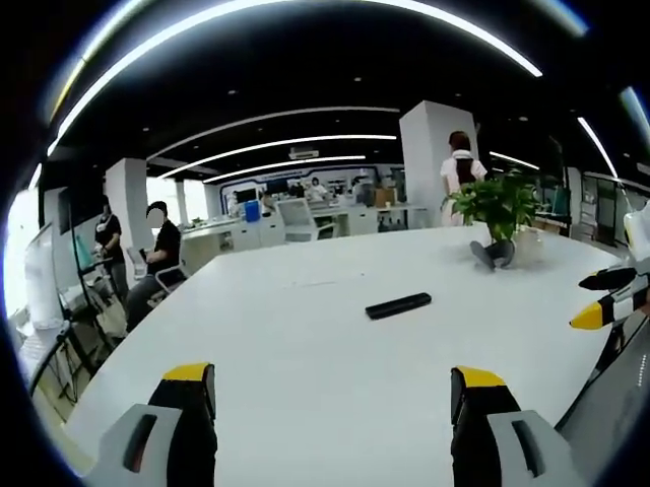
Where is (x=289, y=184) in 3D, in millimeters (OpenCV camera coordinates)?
(-1121, -1855, 4936)

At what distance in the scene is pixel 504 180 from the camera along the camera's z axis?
0.510 m

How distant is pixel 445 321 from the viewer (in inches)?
14.31

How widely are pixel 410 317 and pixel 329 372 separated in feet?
0.660

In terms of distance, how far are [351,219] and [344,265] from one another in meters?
2.068

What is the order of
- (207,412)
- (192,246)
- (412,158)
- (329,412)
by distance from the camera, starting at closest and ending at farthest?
1. (207,412)
2. (329,412)
3. (192,246)
4. (412,158)

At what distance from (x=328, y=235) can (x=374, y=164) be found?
361.5 centimetres

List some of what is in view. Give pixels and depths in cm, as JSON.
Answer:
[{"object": "potted green plant", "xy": [498, 208], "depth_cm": 54.5}, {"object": "black remote control", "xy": [399, 303], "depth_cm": 43.4}, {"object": "white table", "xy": [305, 355], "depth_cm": 32.7}]

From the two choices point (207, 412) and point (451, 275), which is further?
point (451, 275)

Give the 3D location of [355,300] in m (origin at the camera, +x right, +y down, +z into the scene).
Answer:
(0.046, 0.094, 0.489)

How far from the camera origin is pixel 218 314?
475mm

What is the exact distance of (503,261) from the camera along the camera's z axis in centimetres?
54.8

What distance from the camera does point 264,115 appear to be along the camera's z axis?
8.479 feet

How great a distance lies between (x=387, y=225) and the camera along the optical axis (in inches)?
141.27

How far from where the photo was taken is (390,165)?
197.01 inches

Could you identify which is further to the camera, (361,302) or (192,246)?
(192,246)

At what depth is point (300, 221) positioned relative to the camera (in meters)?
2.113

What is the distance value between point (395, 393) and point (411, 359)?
7.0cm
